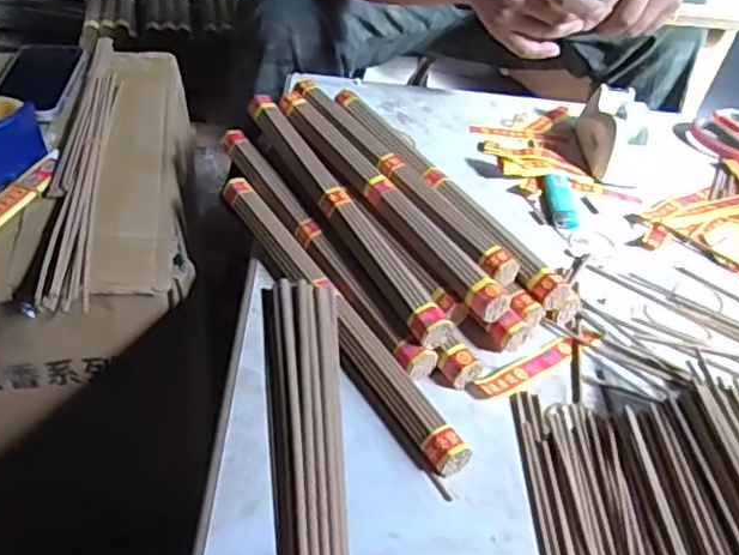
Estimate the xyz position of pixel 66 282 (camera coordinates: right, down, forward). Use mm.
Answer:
(-243, 4, 556)

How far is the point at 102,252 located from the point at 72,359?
0.11 m

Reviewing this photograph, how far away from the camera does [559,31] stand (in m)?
0.72

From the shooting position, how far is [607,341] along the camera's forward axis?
55.2cm

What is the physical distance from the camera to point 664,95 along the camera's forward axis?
1054 millimetres

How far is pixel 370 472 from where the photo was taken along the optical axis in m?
0.44

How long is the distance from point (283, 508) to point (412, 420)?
0.20 metres

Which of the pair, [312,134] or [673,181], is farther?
[673,181]

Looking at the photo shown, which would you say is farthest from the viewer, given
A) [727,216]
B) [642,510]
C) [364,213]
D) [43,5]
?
[43,5]

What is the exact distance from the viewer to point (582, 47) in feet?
3.45

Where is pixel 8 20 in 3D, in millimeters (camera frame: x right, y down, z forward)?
(-805, -572, 1552)

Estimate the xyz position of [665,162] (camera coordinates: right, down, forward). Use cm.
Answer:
(31.6, -12.3, 76.5)

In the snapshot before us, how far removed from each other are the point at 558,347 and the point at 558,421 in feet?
0.24

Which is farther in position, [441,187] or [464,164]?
[464,164]

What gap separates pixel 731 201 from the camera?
71.1 centimetres

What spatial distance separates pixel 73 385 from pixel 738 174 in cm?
70.6

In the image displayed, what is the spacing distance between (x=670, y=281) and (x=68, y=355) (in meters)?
0.54

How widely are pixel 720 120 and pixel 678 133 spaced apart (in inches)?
1.99

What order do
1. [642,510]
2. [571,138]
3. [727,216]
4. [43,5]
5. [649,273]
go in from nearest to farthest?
[642,510], [649,273], [727,216], [571,138], [43,5]

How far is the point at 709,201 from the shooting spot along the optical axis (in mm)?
707

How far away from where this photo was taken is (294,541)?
0.26 meters

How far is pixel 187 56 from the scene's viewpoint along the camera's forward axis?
1.24 metres

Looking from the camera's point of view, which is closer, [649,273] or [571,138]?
[649,273]
